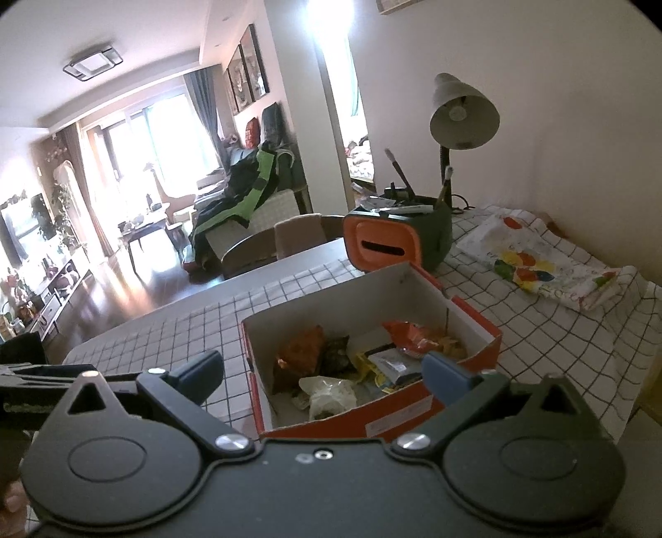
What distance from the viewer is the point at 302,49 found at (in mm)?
1795

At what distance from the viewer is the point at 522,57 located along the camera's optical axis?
47.3cm

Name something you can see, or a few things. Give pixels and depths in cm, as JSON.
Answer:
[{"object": "packets", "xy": [331, 391], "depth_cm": 36.4}, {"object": "folded patterned cloth", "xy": [538, 265], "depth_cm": 52.9}, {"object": "chair", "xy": [252, 252], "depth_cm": 96.6}]

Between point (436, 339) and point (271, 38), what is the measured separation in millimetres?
2360

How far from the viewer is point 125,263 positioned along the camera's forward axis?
11.824 feet

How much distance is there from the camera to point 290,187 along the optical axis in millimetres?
2217

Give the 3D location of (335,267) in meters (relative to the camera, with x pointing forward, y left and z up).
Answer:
(0.729, -0.024, 0.034)

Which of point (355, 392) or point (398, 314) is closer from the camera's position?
point (355, 392)

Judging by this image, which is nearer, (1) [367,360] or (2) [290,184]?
(1) [367,360]

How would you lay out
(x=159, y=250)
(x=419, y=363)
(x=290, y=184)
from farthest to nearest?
(x=159, y=250) → (x=290, y=184) → (x=419, y=363)

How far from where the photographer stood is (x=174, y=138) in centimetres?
405.9

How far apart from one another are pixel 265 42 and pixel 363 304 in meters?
2.39

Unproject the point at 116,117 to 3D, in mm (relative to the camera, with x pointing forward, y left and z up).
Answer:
(3576, 3340, 2639)

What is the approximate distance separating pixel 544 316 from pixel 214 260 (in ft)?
6.98

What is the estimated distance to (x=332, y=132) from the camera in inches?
85.95

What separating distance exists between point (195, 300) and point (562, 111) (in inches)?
39.84

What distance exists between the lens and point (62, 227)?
10.366ft

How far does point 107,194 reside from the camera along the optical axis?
12.509ft
